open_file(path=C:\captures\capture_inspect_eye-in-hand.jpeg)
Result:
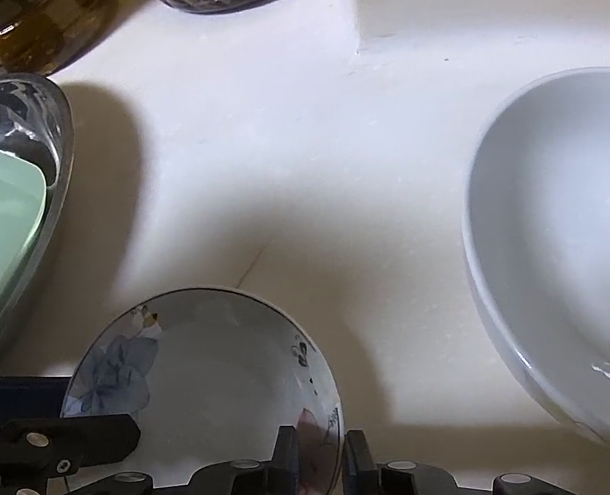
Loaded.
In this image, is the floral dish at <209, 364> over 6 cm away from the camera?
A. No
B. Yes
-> B
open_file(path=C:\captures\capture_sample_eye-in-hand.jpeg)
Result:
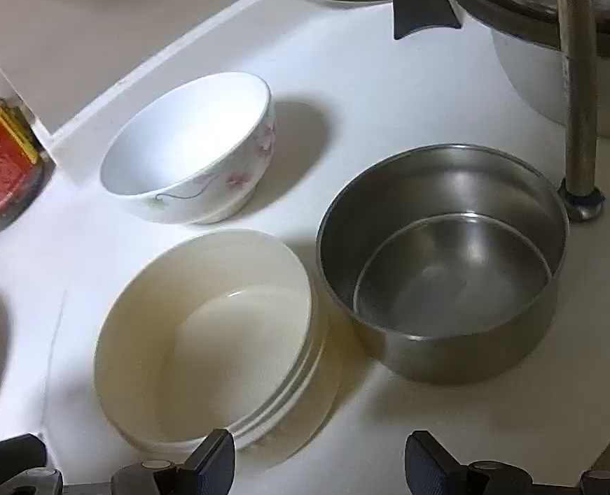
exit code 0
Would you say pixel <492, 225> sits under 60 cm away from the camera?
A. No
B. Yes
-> B
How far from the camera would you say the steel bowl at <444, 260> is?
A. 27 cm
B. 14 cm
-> A
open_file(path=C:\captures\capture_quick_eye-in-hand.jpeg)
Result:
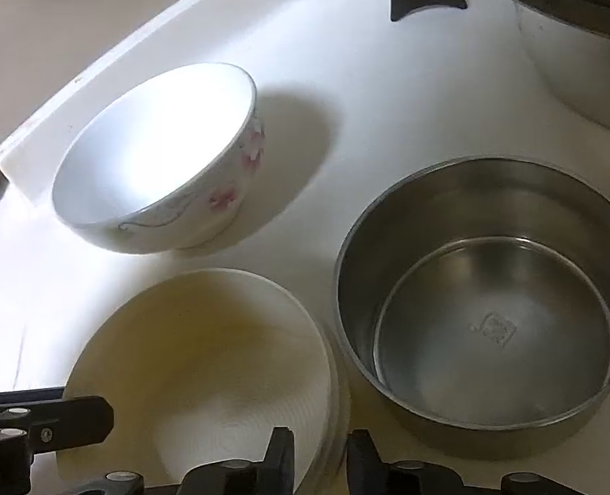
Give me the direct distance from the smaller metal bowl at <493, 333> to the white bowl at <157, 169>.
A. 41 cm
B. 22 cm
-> B
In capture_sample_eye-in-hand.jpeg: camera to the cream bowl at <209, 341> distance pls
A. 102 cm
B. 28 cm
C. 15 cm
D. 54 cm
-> B
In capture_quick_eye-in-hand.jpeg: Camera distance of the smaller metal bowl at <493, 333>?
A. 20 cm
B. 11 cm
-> A
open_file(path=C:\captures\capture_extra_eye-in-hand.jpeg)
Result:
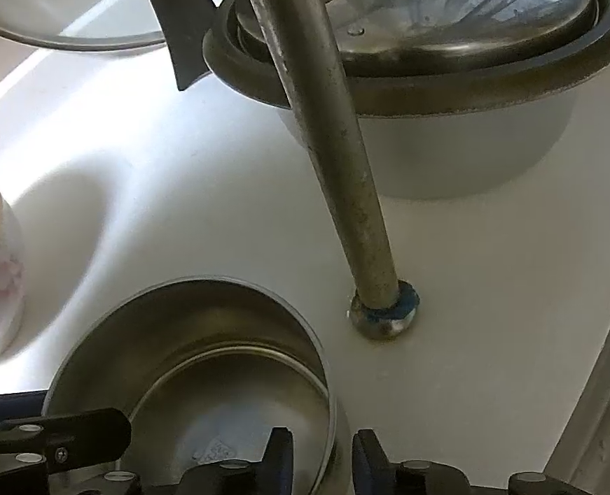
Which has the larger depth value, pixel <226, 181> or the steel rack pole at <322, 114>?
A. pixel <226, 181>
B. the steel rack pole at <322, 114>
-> A
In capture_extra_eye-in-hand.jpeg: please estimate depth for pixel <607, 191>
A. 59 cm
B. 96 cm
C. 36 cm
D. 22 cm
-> D
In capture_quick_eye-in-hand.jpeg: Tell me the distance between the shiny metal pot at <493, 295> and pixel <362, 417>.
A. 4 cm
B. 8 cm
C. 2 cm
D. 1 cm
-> B
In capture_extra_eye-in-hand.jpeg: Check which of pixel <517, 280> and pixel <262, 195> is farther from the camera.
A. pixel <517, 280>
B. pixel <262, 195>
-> B
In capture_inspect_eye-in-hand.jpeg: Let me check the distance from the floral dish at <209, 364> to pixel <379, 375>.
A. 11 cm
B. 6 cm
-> B
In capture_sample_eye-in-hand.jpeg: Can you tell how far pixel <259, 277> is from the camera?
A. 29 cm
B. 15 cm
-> A
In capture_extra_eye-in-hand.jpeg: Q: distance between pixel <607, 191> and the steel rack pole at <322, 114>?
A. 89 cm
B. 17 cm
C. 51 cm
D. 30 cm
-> B
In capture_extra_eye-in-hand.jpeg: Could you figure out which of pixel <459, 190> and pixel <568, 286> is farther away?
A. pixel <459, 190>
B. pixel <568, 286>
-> A
